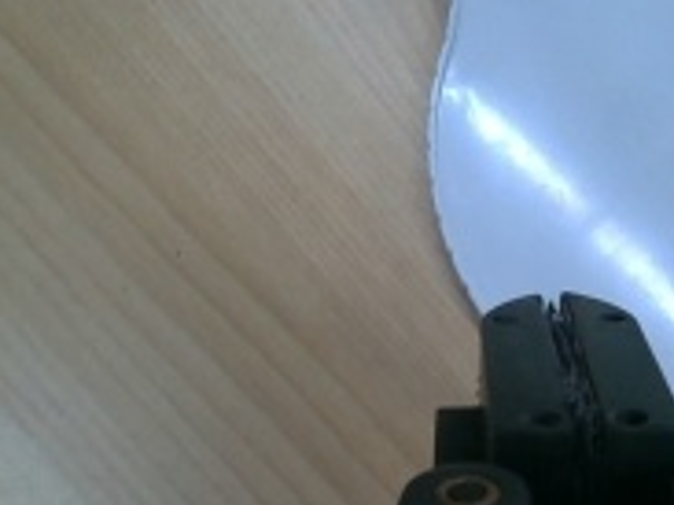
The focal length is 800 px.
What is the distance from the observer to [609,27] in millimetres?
214

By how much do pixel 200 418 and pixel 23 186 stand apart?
0.09 meters

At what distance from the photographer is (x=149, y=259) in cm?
24.5

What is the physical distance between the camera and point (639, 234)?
7.92 inches

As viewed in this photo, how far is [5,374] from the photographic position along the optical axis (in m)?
0.25

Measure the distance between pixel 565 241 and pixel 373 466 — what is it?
82 mm

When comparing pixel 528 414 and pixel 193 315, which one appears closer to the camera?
pixel 528 414

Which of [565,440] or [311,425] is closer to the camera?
[565,440]

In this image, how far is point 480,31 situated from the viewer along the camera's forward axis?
0.22m

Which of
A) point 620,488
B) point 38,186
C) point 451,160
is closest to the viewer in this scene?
point 620,488

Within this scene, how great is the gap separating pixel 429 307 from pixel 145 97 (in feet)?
0.34

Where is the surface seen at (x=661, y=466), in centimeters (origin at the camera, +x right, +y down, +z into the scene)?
(3.3, 2.2, 7.6)

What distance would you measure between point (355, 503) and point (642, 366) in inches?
5.74

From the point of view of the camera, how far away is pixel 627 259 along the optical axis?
7.90 inches

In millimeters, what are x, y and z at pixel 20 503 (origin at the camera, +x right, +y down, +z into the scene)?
(-89, 72, 243)

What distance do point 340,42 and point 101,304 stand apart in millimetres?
103

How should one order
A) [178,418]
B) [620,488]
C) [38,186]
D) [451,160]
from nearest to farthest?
[620,488] < [451,160] < [178,418] < [38,186]

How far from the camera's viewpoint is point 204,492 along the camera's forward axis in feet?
0.76

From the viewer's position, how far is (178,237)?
244 mm

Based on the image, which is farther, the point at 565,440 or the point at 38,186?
the point at 38,186

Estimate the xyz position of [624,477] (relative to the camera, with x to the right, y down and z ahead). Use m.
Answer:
(0.029, 0.023, 0.077)

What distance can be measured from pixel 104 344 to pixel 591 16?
166 millimetres

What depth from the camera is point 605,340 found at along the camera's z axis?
0.10 meters
